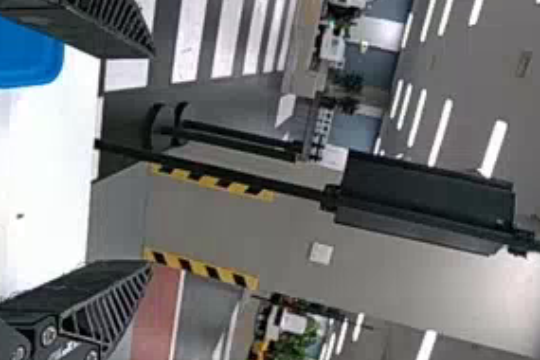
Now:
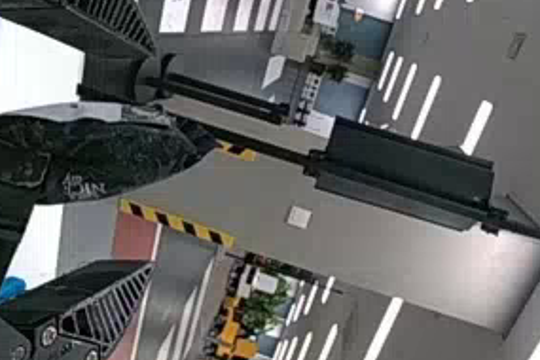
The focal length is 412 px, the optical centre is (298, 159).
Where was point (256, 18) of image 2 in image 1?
[264, 60]
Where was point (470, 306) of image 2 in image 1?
[509, 335]
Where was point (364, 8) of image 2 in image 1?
[369, 40]
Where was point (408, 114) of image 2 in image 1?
[423, 140]
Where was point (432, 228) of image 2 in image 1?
[459, 255]
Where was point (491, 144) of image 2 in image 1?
[510, 165]
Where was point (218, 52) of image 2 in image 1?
[230, 96]
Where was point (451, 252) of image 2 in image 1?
[483, 280]
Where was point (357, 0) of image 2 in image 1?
[361, 34]
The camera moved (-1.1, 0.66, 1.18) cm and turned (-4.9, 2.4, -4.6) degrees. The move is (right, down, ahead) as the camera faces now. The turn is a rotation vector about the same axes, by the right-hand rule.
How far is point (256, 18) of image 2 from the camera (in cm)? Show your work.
Same point in image 1: (264, 60)
Lens distortion: small
Corrected for the turn = (264, 60) rotated by (4.9, -2.4, 4.6) degrees = (255, 18)
Shift in x = 255 - 256 = -1 px, too small to triangulate
Depth by eye ~ 480.8 cm
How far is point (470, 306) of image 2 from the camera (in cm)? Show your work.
Same point in image 1: (509, 335)
Lens distortion: small
Corrected for the turn = (509, 335) rotated by (4.9, -2.4, 4.6) degrees = (469, 306)
Shift in x = 469 - 470 = -1 px, too small to triangulate
Depth by eye ~ 257.7 cm
